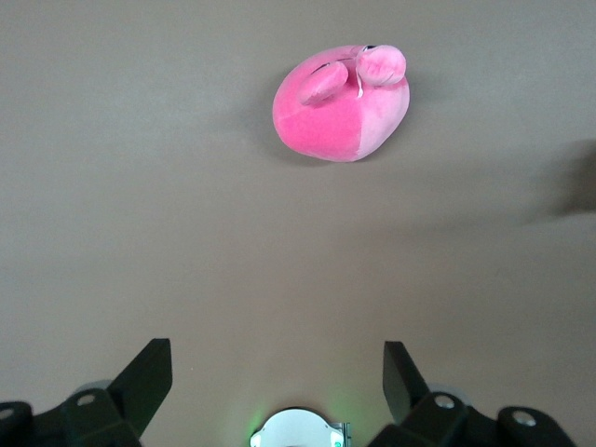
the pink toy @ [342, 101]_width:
17.1 centimetres.
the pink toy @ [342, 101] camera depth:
41.0 centimetres.
